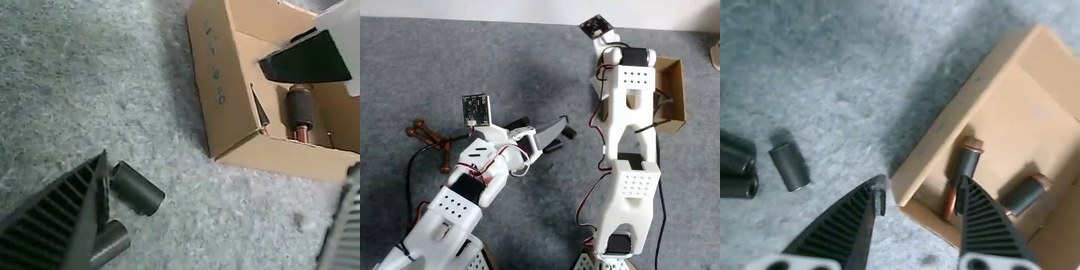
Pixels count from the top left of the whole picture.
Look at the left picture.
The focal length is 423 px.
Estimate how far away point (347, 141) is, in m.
0.382
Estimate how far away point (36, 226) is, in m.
0.098
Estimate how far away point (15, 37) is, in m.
0.286
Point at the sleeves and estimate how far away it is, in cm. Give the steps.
Pixel: (137, 188)
Endpoints: (125, 202), (144, 177)
Apparent span = √((144 - 125)² + (202 - 177)²) = 31 px
Real span ≈ 1.9 cm
Depth = focal length · real span / apparent span = 423 · 1.9 / 31 = 25.9 cm
